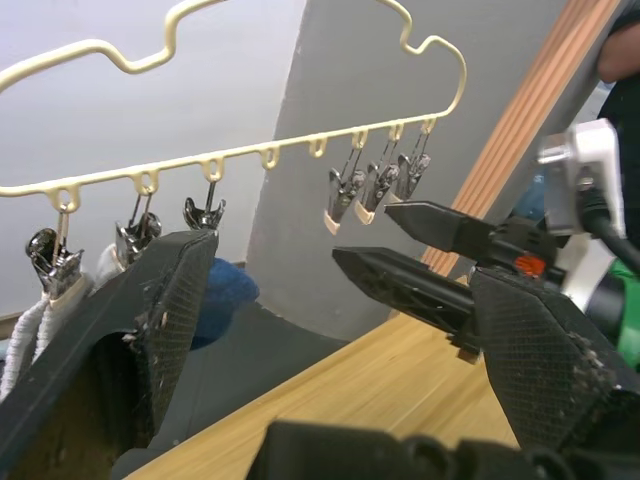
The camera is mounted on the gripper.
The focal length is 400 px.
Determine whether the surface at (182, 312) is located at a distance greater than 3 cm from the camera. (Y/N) Y.
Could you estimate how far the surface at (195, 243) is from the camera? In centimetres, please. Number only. 8.5
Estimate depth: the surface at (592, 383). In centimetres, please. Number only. 6.2
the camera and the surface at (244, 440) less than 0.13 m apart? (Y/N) N.
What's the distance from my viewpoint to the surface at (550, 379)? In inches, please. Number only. 2.8
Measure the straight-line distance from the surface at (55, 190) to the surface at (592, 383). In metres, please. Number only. 0.165
